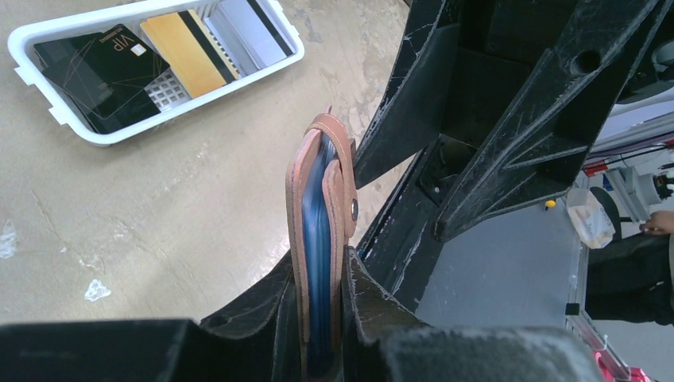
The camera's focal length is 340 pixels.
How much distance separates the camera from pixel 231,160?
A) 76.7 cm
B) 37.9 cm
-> B
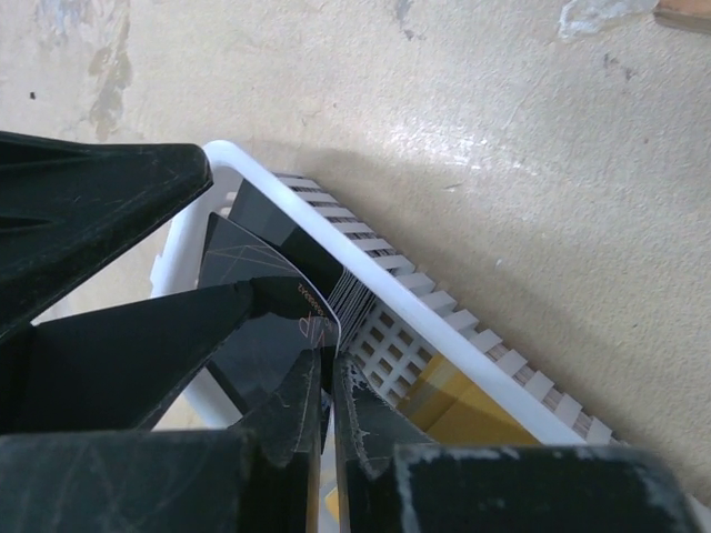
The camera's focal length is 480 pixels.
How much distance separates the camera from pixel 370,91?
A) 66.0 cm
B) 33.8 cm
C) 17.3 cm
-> C
